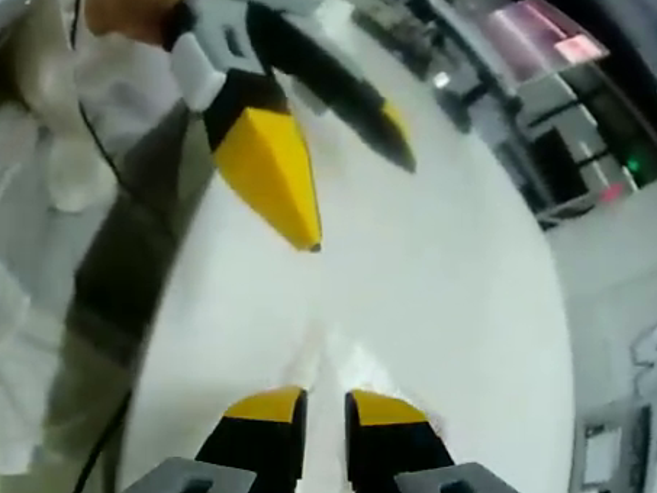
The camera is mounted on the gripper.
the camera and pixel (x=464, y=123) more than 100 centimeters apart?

no

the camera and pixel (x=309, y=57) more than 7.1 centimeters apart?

yes

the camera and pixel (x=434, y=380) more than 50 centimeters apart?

no

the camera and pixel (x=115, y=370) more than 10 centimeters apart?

yes

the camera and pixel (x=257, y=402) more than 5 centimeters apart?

yes

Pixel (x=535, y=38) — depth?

17.1 inches

